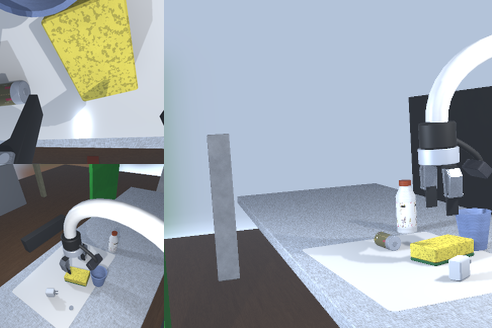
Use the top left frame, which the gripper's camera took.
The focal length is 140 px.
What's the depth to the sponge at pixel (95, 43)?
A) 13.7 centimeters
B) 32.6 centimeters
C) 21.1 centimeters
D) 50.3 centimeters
A
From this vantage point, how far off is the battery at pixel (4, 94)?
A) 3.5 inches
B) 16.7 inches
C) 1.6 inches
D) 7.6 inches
D
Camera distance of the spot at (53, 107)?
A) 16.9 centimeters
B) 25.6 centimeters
B
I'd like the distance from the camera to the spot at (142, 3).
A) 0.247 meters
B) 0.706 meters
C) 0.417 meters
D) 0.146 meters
D
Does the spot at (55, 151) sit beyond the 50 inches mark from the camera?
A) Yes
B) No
A
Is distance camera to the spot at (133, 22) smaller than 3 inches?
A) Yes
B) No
B
